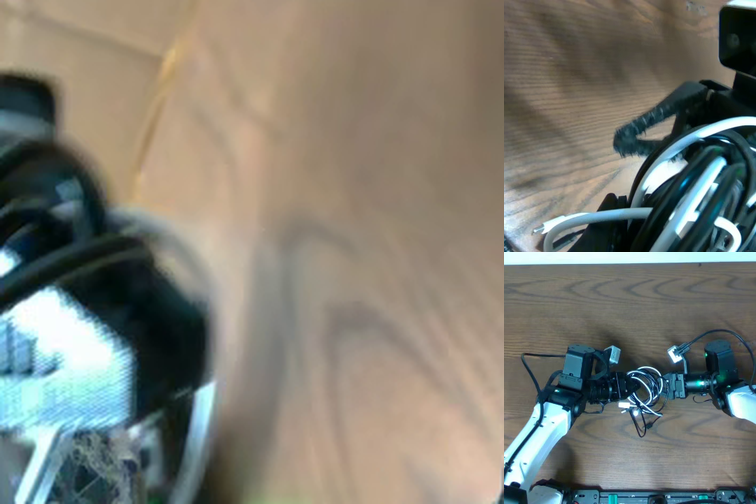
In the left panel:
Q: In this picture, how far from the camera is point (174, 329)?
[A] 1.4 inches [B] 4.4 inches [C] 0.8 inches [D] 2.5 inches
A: [B]
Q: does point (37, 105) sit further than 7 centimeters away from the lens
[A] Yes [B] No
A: [A]
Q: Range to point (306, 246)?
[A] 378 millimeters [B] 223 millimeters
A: [A]
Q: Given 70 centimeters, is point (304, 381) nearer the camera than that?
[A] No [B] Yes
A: [B]
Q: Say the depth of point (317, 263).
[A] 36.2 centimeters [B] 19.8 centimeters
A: [A]
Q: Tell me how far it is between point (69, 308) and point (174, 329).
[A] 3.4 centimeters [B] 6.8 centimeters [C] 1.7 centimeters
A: [C]
